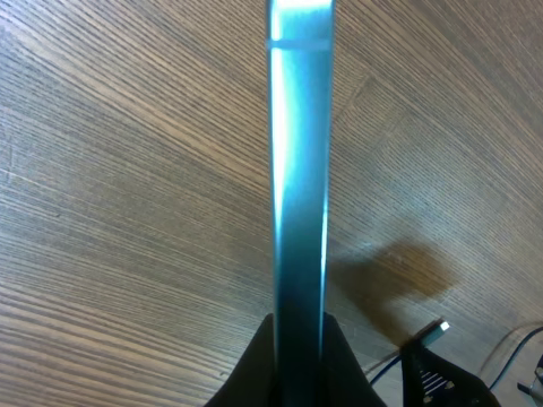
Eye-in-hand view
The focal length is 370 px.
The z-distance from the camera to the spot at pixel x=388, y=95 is 23.4 cm.
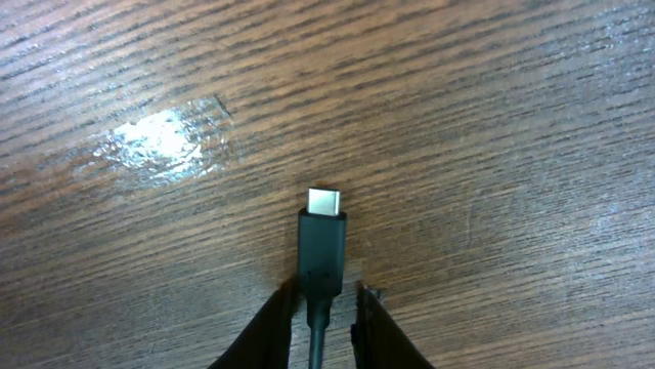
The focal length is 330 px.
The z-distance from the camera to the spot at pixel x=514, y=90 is 7.9 cm.
